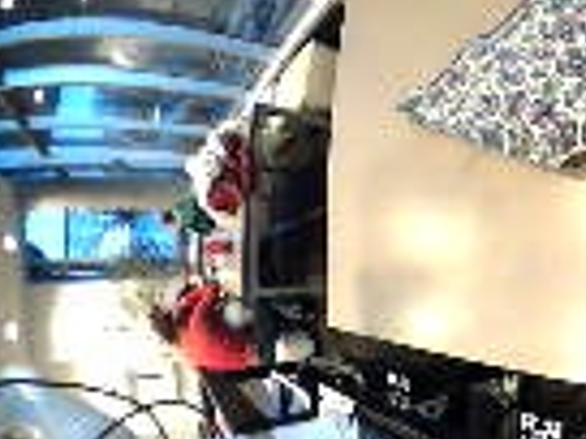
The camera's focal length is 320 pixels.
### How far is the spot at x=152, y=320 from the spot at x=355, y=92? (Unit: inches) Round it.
76 in.

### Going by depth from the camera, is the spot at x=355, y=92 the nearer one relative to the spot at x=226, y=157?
Yes.

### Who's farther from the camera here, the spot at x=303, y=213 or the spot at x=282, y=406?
The spot at x=303, y=213.

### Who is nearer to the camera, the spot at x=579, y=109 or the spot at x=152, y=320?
The spot at x=579, y=109.

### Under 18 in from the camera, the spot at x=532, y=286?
Yes.

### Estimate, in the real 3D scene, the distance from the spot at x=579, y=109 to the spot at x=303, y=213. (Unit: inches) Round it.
92 in.

